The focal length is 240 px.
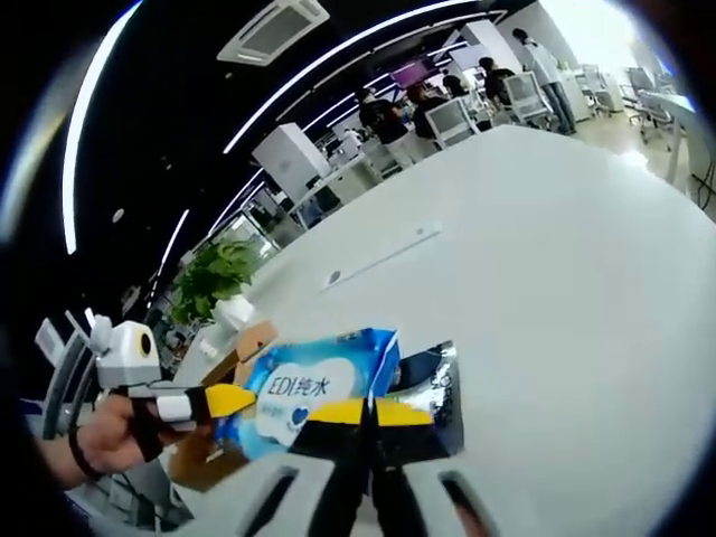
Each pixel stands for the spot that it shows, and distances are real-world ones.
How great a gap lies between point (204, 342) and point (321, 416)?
0.858 m

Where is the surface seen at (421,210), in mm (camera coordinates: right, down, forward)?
(116, -172, 495)

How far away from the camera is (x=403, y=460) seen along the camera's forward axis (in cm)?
6.0

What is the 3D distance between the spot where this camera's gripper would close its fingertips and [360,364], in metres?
0.020

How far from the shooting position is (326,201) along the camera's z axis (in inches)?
168.29

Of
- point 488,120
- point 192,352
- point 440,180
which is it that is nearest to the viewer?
point 440,180

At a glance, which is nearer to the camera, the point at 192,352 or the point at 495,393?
the point at 495,393

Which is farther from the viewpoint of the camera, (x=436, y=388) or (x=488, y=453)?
(x=436, y=388)

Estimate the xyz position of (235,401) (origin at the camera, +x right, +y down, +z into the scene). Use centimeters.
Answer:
(-11.7, 9.9, 16.6)

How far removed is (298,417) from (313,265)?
0.574 m

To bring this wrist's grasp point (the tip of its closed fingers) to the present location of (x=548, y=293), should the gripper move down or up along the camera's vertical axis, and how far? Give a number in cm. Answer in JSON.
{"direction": "up", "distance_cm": 5.0}

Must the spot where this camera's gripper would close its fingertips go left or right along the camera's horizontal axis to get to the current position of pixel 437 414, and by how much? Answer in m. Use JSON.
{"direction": "right", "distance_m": 0.050}

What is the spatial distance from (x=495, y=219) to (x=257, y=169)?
249.37 inches

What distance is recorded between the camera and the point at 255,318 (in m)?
0.691

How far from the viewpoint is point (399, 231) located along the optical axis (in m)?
0.485

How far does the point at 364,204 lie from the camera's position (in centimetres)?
82.6

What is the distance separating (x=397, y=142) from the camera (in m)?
2.269

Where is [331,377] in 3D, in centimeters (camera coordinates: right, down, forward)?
(-2.3, 5.7, 14.1)

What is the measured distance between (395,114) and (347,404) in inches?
110.52

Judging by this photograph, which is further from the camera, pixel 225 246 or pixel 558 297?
pixel 225 246

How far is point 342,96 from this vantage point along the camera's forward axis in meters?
4.549

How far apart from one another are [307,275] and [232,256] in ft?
0.895

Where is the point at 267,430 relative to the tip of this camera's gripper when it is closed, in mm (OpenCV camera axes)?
(-88, 53, 17)

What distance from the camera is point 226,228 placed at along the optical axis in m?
5.444

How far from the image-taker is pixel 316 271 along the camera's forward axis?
0.630 m

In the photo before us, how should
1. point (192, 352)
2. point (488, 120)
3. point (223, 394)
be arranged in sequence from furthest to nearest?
point (488, 120), point (192, 352), point (223, 394)

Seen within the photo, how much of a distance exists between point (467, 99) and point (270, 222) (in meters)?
5.382
